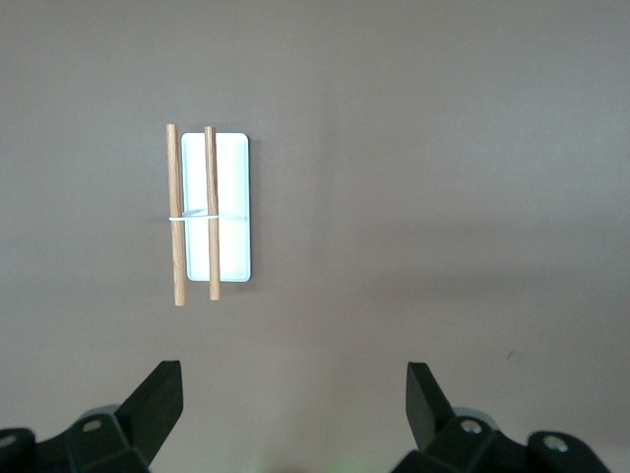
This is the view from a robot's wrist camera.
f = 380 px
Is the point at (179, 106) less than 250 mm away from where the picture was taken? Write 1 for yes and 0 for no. 0
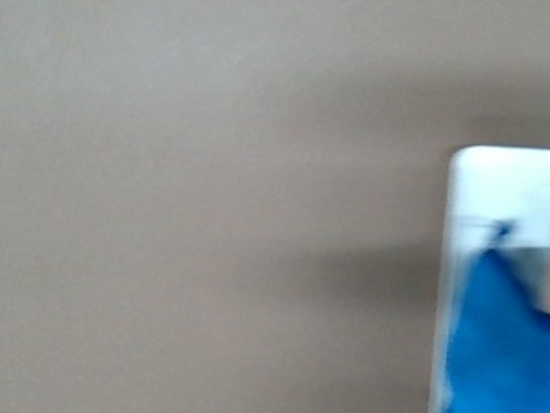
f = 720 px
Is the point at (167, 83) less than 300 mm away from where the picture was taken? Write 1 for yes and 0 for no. 0
